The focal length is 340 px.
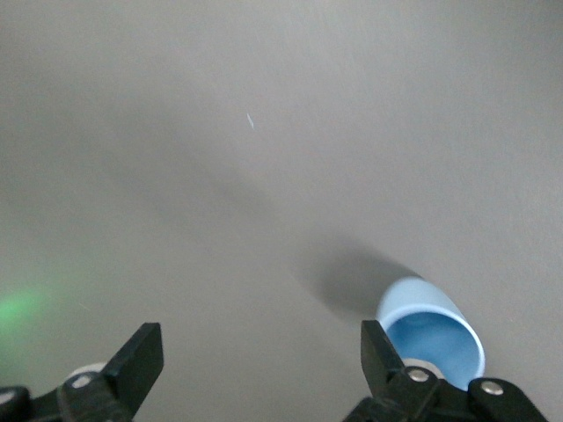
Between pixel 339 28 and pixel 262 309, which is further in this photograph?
pixel 262 309

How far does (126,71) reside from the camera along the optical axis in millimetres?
406

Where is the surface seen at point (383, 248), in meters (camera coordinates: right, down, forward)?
(0.104, 0.035, 0.357)

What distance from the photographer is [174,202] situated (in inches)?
16.33

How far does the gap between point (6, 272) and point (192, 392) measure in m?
0.336

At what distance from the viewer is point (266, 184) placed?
1.249 ft

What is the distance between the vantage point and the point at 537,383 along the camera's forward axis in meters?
0.335

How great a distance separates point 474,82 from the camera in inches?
12.33

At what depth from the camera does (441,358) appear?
0.289 m

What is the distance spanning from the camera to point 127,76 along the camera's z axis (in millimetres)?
407

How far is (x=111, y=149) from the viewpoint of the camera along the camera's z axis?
428 millimetres

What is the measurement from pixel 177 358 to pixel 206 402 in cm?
6.9

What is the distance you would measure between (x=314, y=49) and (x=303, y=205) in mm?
161

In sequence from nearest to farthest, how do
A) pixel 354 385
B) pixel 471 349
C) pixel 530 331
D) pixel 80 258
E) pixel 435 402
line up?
pixel 435 402
pixel 471 349
pixel 530 331
pixel 354 385
pixel 80 258

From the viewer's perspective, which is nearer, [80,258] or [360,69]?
[360,69]

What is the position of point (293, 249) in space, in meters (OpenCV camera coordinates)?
(0.010, 0.039, 0.384)

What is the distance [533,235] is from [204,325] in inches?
14.70

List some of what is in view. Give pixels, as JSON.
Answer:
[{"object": "cup", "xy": [431, 328]}]
